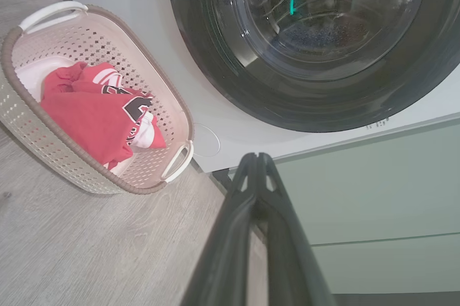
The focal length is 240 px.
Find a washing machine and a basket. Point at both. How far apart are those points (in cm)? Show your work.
Washing machine: pixel (320, 54), depth ~ 46.8 cm
Basket: pixel (88, 36), depth ~ 43.1 cm
Offset in the image plane ~ 43.4 cm
Depth offset = 46.8 - 43.1 = 3.7 cm
Distance = sqrt(offset in the image plane**2 + depth offset**2) = sqrt(43.4**2 + 3.7**2) = 43.6 cm
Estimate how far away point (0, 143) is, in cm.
35.2
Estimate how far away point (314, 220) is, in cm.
79.4
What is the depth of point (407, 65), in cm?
40.7
